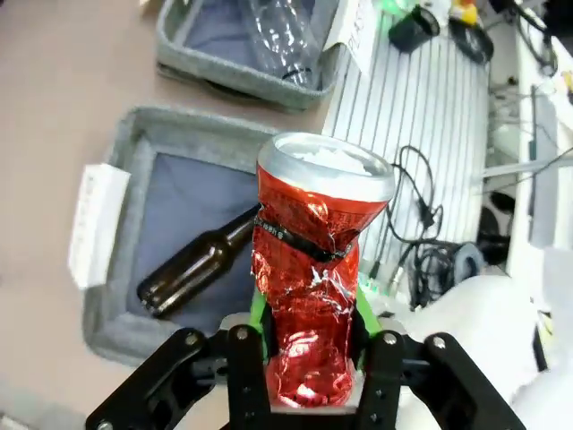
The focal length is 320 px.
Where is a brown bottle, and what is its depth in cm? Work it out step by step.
Location: (192, 270)
Edge pixels: (191, 241), (219, 277)
Span in pixels = sqrt((219 - 191)^2 + (277 - 241)^2) = 46 px
Physical span: about 5.3 cm
Distance from the camera = focal length * physical span / span in pixels = 320 * 5.3 / 46 = 36.9 cm
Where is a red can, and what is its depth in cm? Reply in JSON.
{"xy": [313, 270], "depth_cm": 11.9}
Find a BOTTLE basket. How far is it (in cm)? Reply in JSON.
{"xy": [117, 152], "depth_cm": 30.3}
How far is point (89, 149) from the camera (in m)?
0.362
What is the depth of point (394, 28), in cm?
64.2
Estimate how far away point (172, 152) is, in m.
0.387
